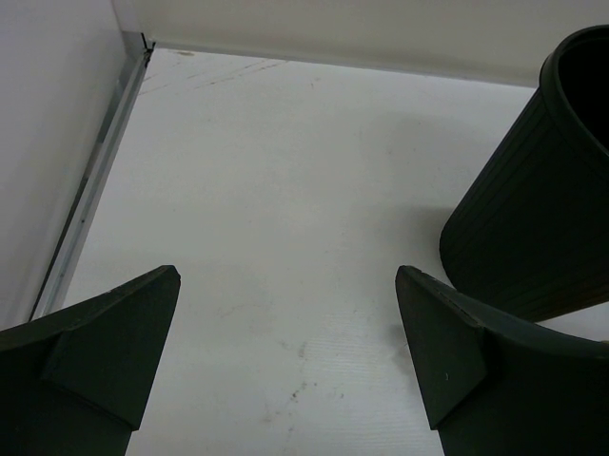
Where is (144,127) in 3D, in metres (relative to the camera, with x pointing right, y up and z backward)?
(-0.258, 0.167, -0.587)

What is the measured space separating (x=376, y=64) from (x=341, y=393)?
0.609 meters

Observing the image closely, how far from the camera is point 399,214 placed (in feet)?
1.812

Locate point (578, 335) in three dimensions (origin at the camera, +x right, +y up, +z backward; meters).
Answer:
(0.356, -0.135, -0.482)

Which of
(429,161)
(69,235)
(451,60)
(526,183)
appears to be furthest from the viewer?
(451,60)

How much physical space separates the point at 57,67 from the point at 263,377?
497 millimetres

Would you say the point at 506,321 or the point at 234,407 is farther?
the point at 234,407

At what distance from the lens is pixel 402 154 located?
2.017 ft

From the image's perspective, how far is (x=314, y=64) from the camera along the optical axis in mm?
710

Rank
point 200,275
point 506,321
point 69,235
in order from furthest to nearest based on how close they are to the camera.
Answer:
point 69,235 → point 200,275 → point 506,321

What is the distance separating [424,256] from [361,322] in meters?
0.137

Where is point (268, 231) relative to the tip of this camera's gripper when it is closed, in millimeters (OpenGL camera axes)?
(-46, 19, -365)

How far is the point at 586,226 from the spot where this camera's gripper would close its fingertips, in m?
0.278

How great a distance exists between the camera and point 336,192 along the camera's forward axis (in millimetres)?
560

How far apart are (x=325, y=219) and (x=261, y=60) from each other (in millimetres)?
368

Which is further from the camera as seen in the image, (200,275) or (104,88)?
(104,88)

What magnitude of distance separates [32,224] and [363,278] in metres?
0.438

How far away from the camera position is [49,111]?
19.51 inches

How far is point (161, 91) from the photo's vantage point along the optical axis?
2.070 ft

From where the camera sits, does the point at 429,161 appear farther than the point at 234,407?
Yes

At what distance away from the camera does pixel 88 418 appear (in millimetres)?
84

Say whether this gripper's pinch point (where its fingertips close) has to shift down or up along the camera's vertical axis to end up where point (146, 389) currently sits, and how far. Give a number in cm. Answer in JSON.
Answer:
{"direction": "down", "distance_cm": 3.3}

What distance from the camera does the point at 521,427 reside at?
0.071 meters

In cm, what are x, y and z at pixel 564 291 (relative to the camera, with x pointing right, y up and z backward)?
(25.6, -5.8, -36.5)

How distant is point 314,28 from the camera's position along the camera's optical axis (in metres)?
0.680

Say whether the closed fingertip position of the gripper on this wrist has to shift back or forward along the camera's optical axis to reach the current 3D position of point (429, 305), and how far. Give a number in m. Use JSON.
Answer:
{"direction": "back", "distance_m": 0.036}

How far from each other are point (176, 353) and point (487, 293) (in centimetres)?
37.5
